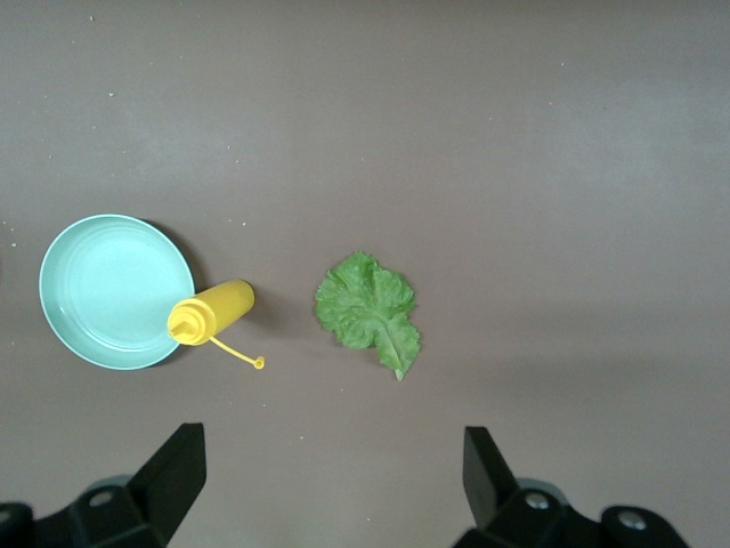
the leaf at pixel (363, 301) ahead of fingertips along the gripper's axis (inches): 15.3
jaw tips to the yellow squeeze bottle at pixel (203, 314) forward along the gripper's axis (inches): 10.1
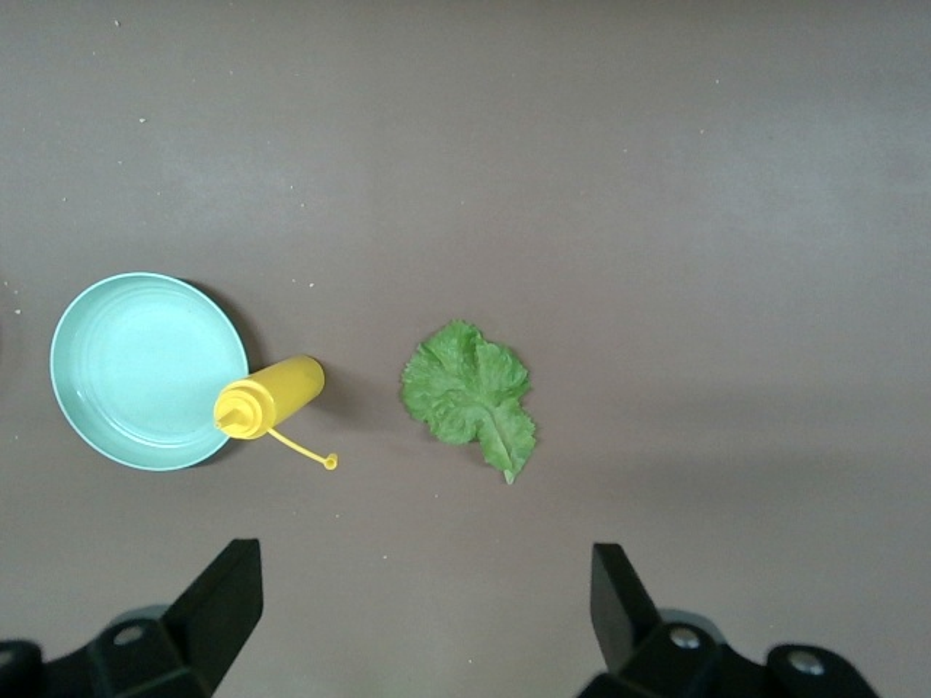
the leaf at pixel (463, 381) ahead of fingertips along the gripper's axis (inches): 15.3
jaw tips to the yellow squeeze bottle at pixel (259, 400) forward along the gripper's axis (inches): 10.1
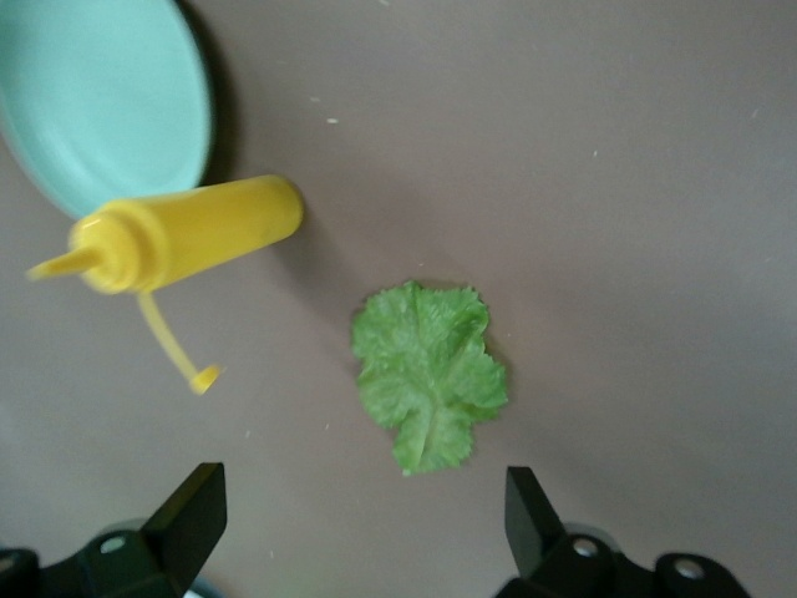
the mint-green plate at pixel (106, 115) ahead of fingertips along the gripper's axis (inches): 9.3
jaw tips to the yellow mustard bottle at pixel (137, 246) forward along the gripper's axis (inches): 2.8
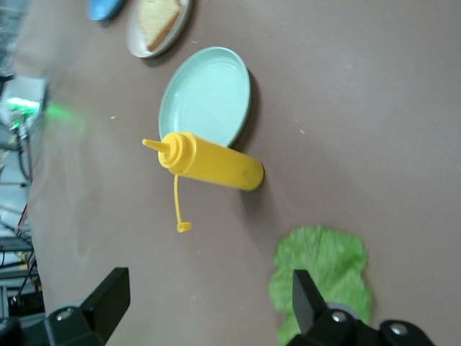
the yellow squeeze bottle at pixel (189, 156) ahead of fingertips along the gripper's axis (inches): 4.9
jaw tips to the mint-green plate at pixel (205, 102) forward along the gripper's axis (inches): 13.0
